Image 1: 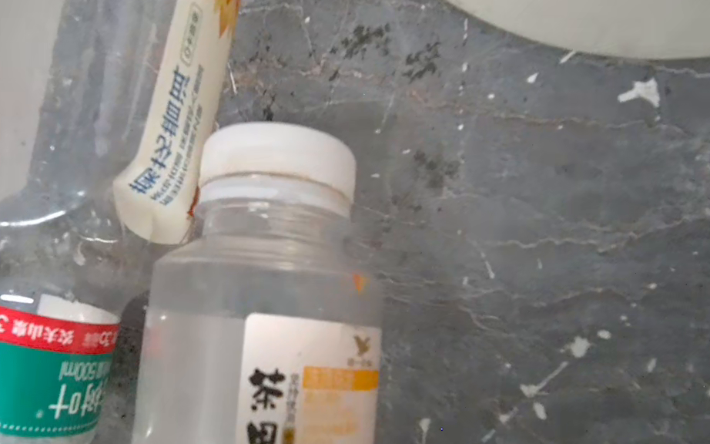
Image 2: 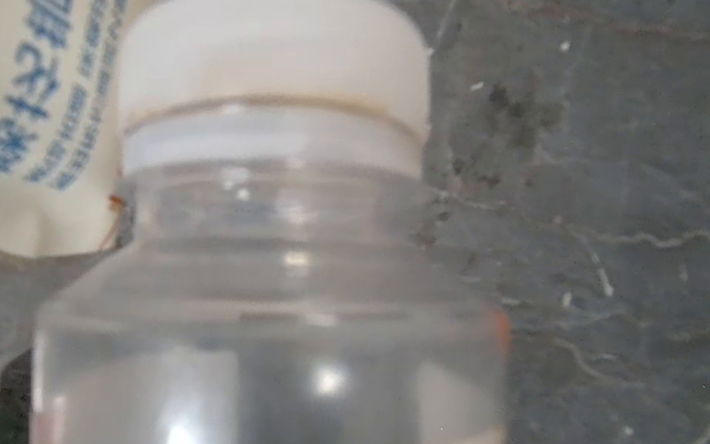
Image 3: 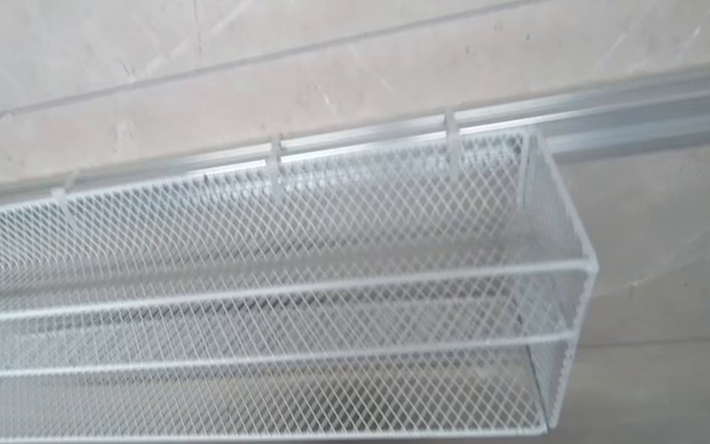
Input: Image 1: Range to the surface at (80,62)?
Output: roughly 10.7 centimetres
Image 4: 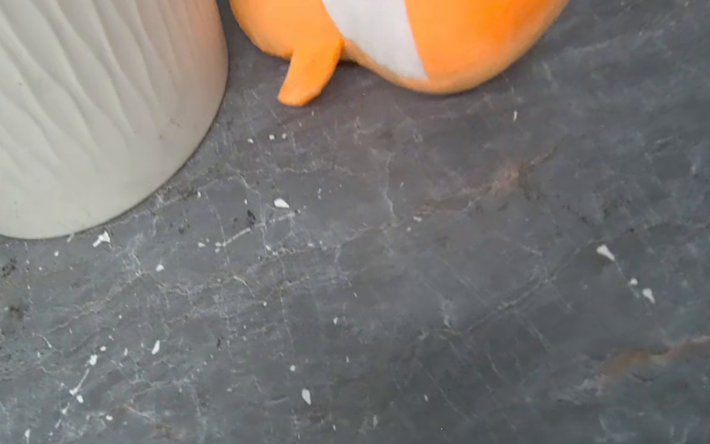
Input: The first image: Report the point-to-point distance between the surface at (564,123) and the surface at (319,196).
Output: roughly 8.9 centimetres
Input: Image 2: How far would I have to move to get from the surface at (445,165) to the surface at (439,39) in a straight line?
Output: roughly 2.3 centimetres
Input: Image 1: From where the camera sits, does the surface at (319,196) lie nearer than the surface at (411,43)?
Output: yes
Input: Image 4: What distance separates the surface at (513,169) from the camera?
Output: roughly 29.2 centimetres
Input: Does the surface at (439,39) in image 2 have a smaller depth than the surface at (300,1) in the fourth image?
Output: yes
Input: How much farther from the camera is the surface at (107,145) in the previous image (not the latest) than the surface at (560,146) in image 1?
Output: 17.5 centimetres
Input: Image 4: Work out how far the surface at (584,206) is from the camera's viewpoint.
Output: roughly 27.8 centimetres
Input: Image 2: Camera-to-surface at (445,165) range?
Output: roughly 10.5 centimetres
